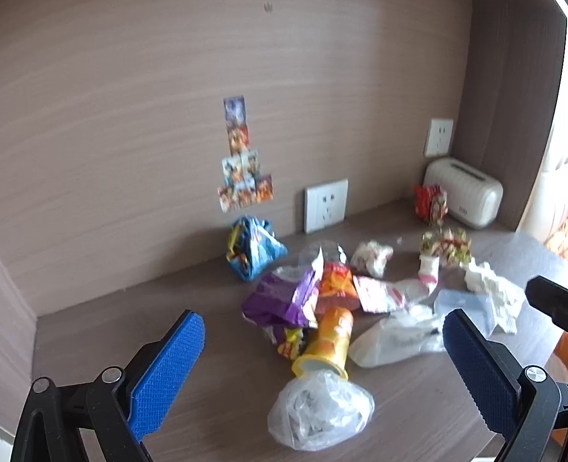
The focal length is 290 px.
What's the range from the camera to the spot at pixel column 246, row 326?
Options: 0.353m | 1.419m | 0.708m | 0.176m
Answer: 0.353m
What's the range from the camera to the spot at pixel column 388, row 207?
Options: 1.240m | 0.582m | 2.644m
Answer: 0.582m
What's the range from the camera to the spot at pixel column 281, row 405?
Options: 0.378m | 0.602m | 0.237m | 0.149m
Answer: 0.237m
What's the range from the camera to the spot at pixel column 343, row 269?
Options: 0.374m | 0.203m
Answer: 0.374m
